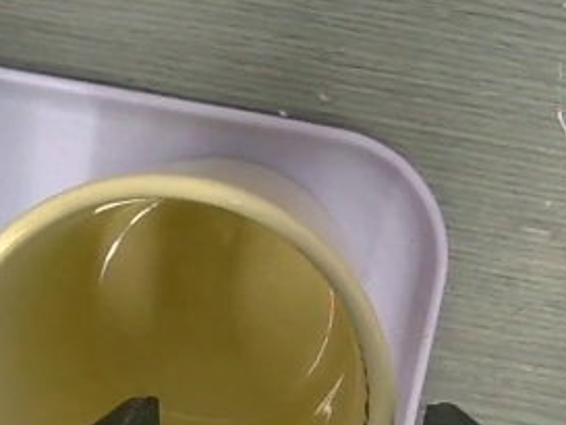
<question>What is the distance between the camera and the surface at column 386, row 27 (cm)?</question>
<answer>Depth: 23 centimetres.</answer>
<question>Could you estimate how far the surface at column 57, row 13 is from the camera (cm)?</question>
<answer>It's about 23 centimetres away.</answer>
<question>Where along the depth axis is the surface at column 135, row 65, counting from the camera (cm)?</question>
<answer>It's 23 centimetres away.</answer>
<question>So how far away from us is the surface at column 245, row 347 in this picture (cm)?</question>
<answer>23 centimetres or so.</answer>
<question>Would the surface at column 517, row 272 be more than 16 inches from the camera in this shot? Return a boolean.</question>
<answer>false</answer>
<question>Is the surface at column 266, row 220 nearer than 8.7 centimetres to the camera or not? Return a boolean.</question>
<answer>false</answer>
